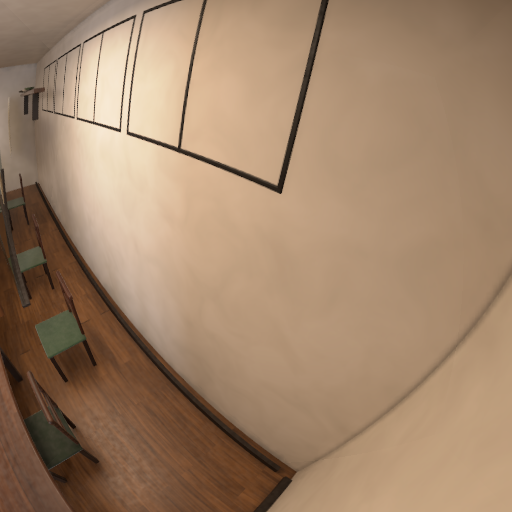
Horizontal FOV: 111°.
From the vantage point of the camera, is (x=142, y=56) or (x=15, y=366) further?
(x=15, y=366)

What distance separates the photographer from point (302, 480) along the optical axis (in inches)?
52.90

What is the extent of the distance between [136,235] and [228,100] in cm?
130.5

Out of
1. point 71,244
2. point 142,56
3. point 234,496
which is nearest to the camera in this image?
point 142,56

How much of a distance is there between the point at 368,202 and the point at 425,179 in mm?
203

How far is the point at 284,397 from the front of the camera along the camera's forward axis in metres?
1.409

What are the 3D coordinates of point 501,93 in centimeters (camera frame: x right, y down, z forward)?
(67.1, -44.4, 39.5)

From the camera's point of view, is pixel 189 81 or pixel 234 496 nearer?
pixel 189 81

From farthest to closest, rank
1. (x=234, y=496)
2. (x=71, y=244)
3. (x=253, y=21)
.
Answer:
(x=71, y=244)
(x=234, y=496)
(x=253, y=21)

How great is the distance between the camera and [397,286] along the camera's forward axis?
807mm

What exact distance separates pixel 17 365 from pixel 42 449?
1287 millimetres

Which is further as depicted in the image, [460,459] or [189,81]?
[189,81]

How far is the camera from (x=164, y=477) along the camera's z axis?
58.27 inches

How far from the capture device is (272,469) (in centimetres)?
169.8

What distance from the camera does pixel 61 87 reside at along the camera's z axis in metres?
2.378

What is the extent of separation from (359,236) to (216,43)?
3.332ft

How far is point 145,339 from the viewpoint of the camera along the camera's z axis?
8.510 feet

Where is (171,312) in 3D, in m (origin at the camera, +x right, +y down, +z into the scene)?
(-0.645, 0.431, 1.916)

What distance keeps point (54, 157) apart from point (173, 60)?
12.098 feet

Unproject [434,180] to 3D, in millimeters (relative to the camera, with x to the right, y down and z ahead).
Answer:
(520, -220, 626)

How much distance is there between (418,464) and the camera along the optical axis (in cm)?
44.2

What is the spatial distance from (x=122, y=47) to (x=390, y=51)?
1786 mm

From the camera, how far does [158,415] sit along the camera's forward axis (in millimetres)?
1938
